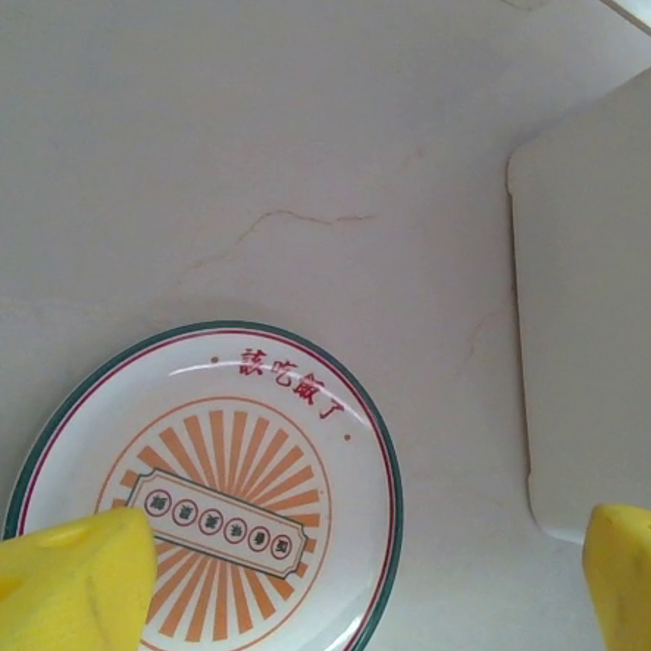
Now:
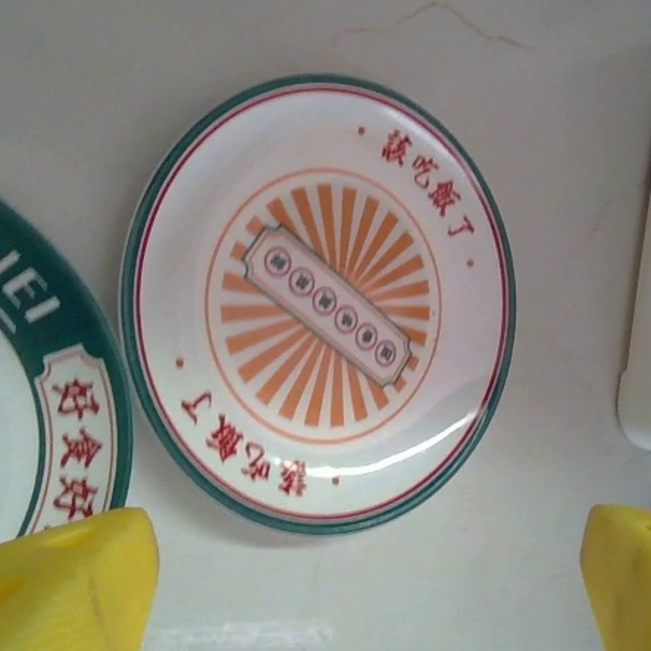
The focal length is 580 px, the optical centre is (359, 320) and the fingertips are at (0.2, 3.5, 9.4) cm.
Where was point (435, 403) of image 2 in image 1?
[340, 573]
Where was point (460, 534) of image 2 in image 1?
out of view
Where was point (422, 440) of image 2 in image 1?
[334, 612]
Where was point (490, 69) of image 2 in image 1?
[334, 250]
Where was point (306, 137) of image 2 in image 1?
[163, 384]
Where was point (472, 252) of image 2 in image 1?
[346, 426]
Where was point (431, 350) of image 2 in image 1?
[326, 527]
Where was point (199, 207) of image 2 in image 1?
[70, 485]
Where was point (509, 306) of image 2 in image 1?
[391, 463]
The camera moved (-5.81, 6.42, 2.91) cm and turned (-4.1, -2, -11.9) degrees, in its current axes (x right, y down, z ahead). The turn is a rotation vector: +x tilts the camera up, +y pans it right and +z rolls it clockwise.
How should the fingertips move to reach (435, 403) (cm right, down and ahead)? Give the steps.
Match in image 1: (340, 573)
Lens distortion: small
Corrected for the turn = (340, 573) rotated by (4.1, 2, 11.9) degrees = (314, 518)
Parallax in x = 314 - 435 = -121 px
Pixels from centre = 314 - 359 = -45 px
Depth = (focal length · move right - pixels from centre · move ahead) / parallax = (580 · (-5.81) - (-45) · 2.91) / (-121) = (-3369.8 - (-130.95)) / (-121) = -3238.85 / (-121) = 26.8 cm
Right of the camera = (x - centre x) · depth / focal length = (435 - 359) · 26.8 / 580 = 3.5 cm
Down from the camera = (y - centre y) · depth / focal length = (403 - 320) · 26.8 / 580 = 3.8 cm
Offset = (right, down, depth) - fingertips = (3.5, 3.8, 26.8) - (0.2, 3.5, 9.4) = (3.3, 0.3, 17.4) cm
Between the fingers? no
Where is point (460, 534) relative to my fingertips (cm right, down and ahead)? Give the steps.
Match in image 1: out of view, so can't triangulate
Estimated depth ≈ 28.6 cm
Right of the camera = (x - centre x) · depth / focal length = (460 - 359) · 28.6 / 580 = 5.0 cm
Down from the camera = (y - centre y) · depth / focal length = (534 - 320) · 28.6 / 580 = 10.6 cm
Offset = (right, down, depth) - fingertips = (5.0, 10.6, 28.6) - (0.2, 3.5, 9.4) = (4.8, 7.1, 19.2) cm
Between the fingers? no
